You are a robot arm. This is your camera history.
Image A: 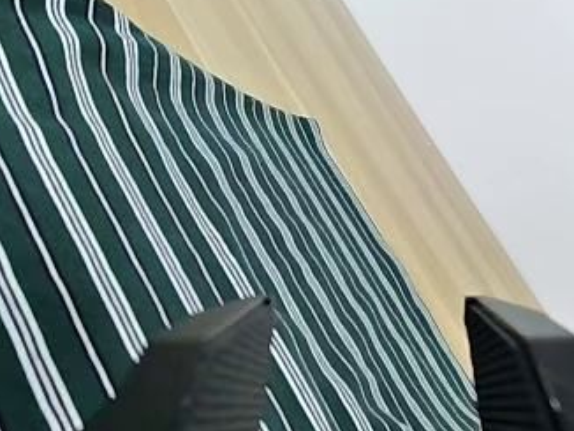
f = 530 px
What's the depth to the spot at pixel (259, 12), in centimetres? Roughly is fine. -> 53 cm.
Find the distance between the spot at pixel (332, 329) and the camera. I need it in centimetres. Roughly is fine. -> 32 cm.
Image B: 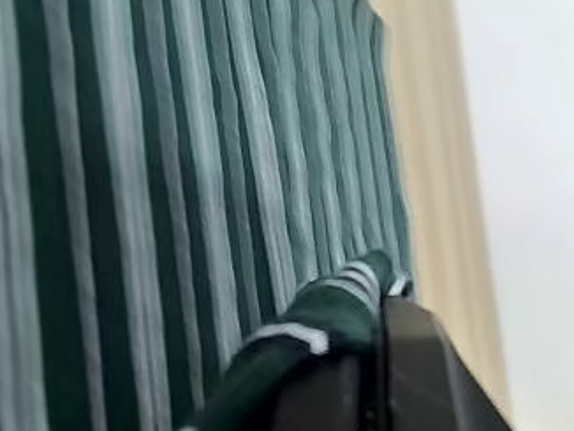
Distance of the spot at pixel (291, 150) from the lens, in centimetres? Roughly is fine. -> 26 cm.
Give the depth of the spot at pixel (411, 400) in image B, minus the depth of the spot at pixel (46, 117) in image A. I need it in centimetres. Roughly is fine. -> -18 cm.
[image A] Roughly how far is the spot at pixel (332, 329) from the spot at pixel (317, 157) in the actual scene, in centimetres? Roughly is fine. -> 18 cm.
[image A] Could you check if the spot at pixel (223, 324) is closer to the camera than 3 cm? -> No.
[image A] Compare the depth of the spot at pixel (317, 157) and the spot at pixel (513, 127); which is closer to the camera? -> The spot at pixel (317, 157).
